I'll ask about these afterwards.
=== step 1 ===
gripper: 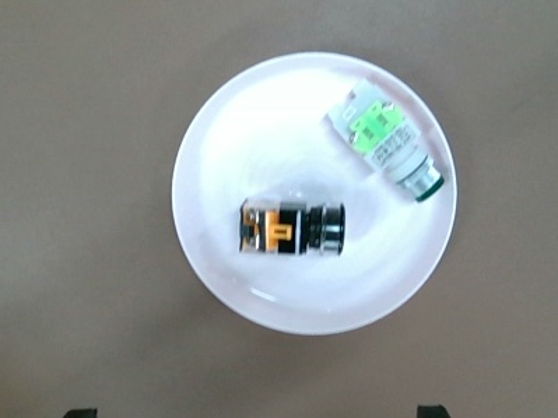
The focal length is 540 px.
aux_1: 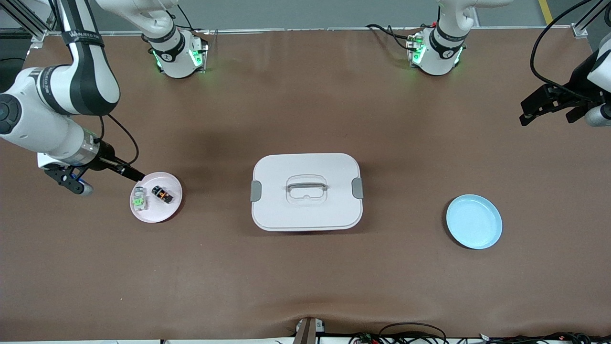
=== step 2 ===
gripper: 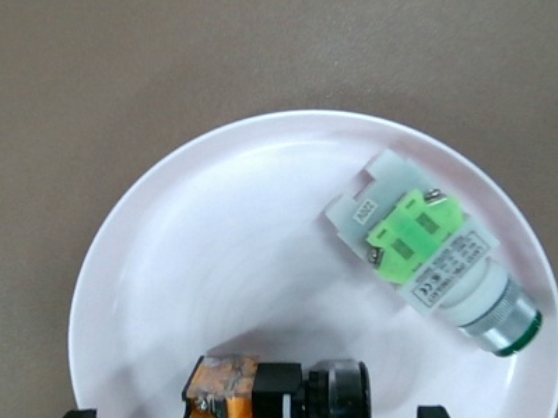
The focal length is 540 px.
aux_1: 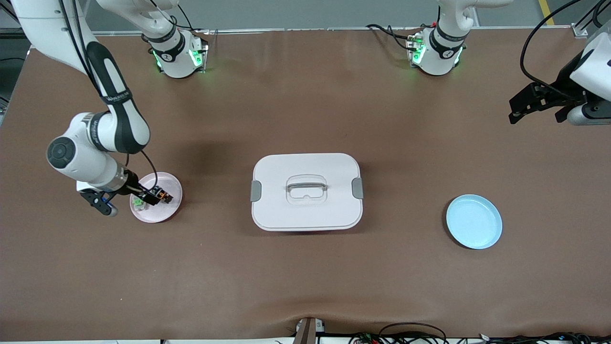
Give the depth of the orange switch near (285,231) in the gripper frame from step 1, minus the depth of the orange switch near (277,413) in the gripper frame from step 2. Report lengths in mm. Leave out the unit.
151

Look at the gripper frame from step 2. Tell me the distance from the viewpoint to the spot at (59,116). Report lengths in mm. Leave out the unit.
214

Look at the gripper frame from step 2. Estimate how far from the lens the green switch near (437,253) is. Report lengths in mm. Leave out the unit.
180

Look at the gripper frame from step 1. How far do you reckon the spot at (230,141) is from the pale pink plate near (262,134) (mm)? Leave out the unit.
22

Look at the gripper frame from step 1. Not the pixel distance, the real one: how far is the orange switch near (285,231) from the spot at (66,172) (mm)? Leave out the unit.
160

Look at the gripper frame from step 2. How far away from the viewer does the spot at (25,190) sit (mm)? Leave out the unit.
219

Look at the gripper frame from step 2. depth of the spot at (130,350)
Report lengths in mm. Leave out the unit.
218

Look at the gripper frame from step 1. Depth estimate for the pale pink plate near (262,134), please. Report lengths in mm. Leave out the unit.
361

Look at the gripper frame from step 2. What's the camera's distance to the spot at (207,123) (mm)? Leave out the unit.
211

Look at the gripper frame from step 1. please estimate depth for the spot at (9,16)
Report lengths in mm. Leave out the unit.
358

